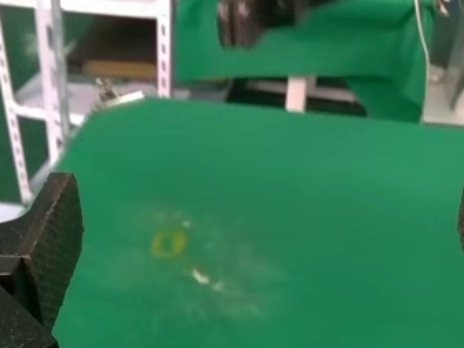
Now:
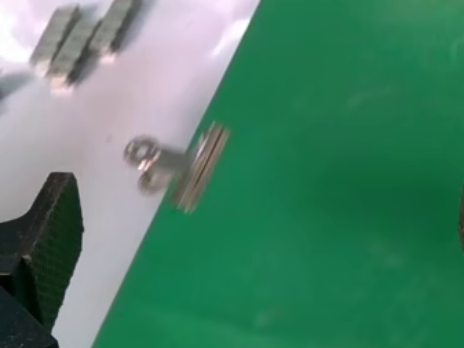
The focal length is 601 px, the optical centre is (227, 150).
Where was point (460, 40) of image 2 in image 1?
[165, 310]
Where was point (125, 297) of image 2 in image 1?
out of view
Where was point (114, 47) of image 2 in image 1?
out of view
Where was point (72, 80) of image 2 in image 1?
out of view
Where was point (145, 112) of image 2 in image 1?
out of view
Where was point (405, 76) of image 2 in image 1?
out of view
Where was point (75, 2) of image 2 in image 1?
out of view
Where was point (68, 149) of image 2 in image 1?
out of view
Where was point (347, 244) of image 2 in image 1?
out of view
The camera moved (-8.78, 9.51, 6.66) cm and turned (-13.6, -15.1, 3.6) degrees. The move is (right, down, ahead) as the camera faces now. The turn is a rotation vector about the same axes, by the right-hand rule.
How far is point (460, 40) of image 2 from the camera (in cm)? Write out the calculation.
In image 1: (165, 310)
Lens distortion: small
Without the rotation = (165, 310) rotated by (13.6, 15.1, -3.6) degrees = (330, 162)
Parallax in x = 330 - 460 = -130 px
Pixels from centre = 330 - 227 = 103 px
Depth = (focal length × move right - pixels from centre × move ahead) / parallax = (601 × (-8.78) - 103 × 6.66) / (-130) = (-5276.78 - 685.98) / (-130) = -5962.76 / (-130) = 45.9 cm
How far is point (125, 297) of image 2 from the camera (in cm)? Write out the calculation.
In image 1: out of view, so can't triangulate
Estimated depth ≈ 33.8 cm
